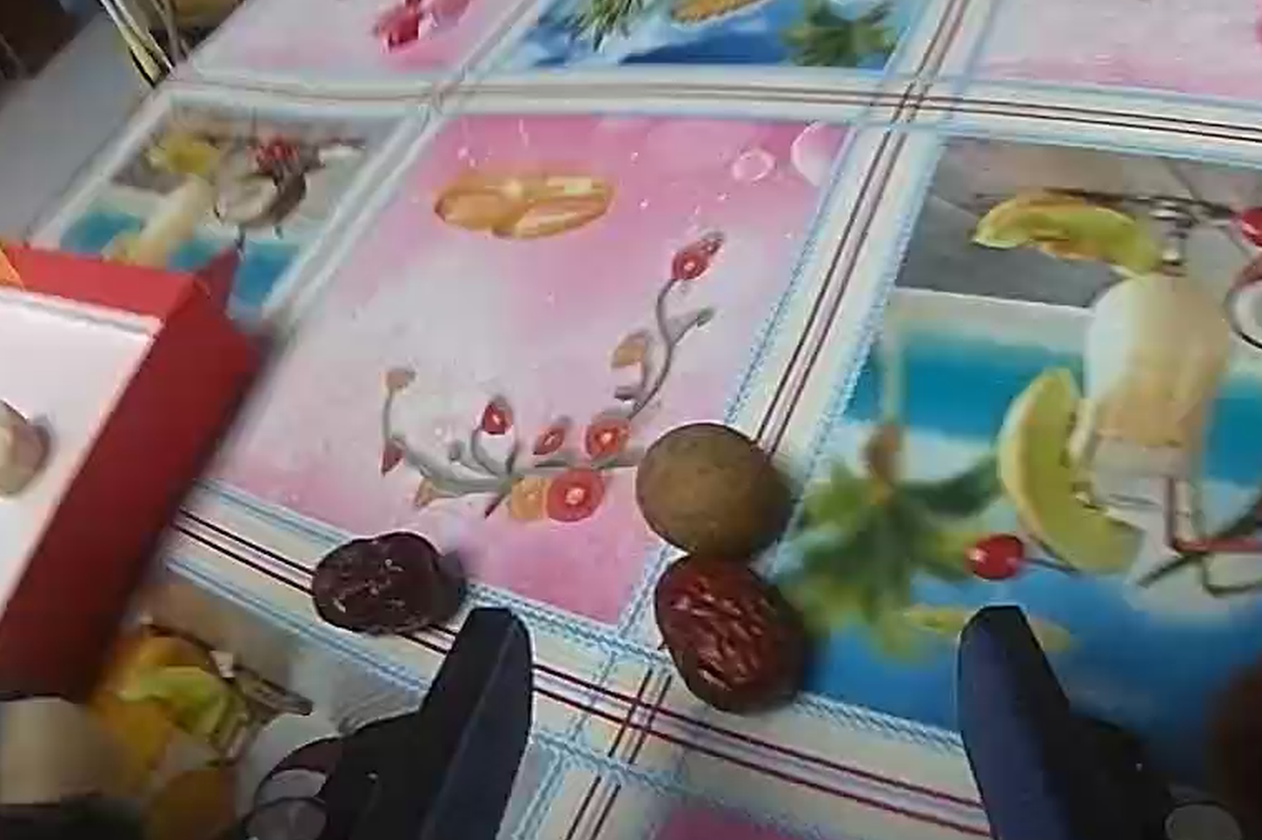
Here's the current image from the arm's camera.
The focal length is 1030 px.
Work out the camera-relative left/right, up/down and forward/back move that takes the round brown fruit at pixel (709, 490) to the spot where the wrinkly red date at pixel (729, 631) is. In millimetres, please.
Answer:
3 to the right / 19 down / 14 back
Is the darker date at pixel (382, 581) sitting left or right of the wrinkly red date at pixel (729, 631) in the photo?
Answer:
left
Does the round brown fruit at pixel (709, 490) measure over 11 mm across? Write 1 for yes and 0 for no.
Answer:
1
